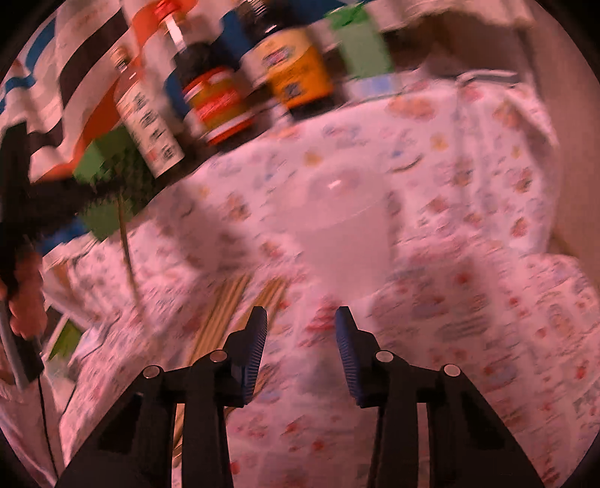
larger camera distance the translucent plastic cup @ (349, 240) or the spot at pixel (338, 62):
the spot at pixel (338, 62)
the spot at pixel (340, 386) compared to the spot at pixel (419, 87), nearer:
the spot at pixel (340, 386)
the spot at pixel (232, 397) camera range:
0.061 meters
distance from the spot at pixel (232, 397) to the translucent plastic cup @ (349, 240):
0.127 meters
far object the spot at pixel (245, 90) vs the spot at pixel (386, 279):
the spot at pixel (245, 90)
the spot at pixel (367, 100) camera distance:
0.181 meters
